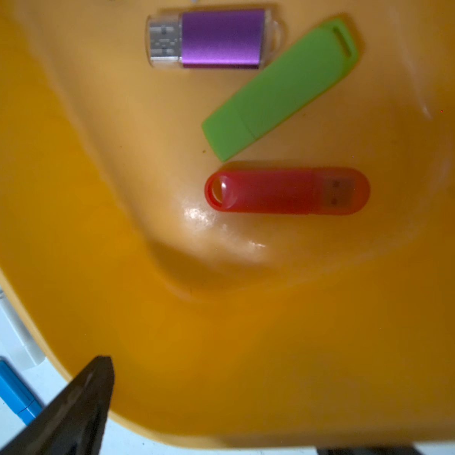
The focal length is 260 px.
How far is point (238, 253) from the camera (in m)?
0.134
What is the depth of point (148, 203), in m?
0.134
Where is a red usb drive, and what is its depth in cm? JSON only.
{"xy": [299, 190], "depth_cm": 11.5}
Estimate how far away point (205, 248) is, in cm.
13.7
